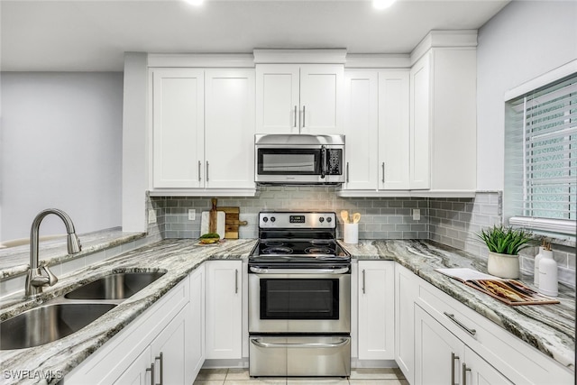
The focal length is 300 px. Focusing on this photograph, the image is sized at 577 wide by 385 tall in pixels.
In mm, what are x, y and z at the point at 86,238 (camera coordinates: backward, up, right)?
(-2191, -333, -1468)

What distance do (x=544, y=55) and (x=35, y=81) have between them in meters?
4.07

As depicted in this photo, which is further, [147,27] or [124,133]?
[124,133]

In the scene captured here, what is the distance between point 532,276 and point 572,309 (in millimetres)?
476

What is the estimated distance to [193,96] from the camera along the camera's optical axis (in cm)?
253

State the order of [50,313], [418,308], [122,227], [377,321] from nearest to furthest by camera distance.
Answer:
[50,313], [418,308], [377,321], [122,227]

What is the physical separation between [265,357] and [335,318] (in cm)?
58

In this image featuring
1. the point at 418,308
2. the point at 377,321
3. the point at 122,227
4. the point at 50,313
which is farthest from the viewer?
the point at 122,227

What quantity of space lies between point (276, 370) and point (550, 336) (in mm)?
1743

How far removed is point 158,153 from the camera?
2537 millimetres

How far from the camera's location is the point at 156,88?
2527 millimetres

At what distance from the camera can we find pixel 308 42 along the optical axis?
2354 mm

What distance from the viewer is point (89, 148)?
2969 millimetres

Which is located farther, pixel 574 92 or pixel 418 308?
pixel 418 308

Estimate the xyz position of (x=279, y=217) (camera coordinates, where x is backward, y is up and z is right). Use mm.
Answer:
(-2760, -231, -86)

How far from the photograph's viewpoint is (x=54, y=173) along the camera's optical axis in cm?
297

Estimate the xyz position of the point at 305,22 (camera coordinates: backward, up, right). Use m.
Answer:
(-2.05, 1.16, 0.11)

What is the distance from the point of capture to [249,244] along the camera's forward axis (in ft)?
8.46

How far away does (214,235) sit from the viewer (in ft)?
8.61

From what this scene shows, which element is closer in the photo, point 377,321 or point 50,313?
point 50,313

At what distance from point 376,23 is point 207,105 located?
143 centimetres

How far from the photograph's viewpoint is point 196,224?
9.45 feet

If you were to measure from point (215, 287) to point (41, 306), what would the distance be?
1.09m
